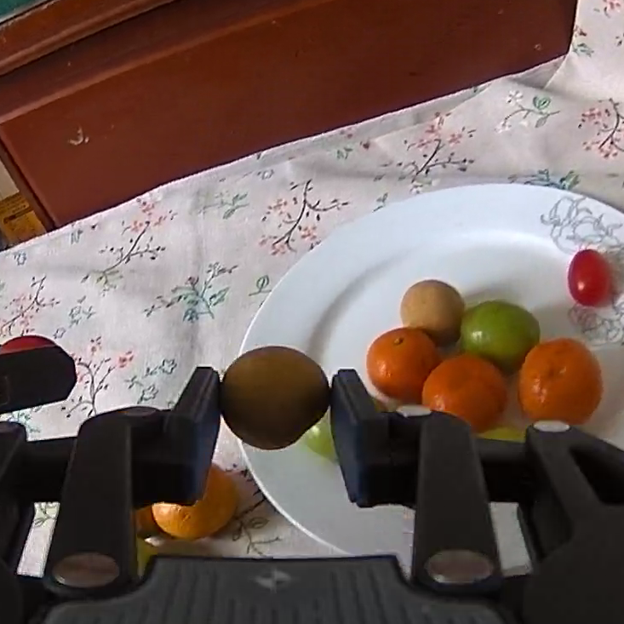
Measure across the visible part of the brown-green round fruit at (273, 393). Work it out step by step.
True size ≈ 2.4 cm
Endpoints: (233, 432), (311, 358)
Apparent size = √((311 - 233)² + (432 - 358)²) = 108 px
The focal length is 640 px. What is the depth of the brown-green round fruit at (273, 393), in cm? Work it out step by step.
Distance = focal length × true size / apparent size = 640 × 2.4 / 108 = 14.2 cm
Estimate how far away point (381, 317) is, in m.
0.297
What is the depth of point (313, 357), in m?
0.290
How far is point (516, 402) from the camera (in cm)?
22.9
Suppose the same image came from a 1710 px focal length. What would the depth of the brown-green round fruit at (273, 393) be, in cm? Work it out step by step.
Distance = focal length × true size / apparent size = 1710 × 2.4 / 108 = 38.0 cm
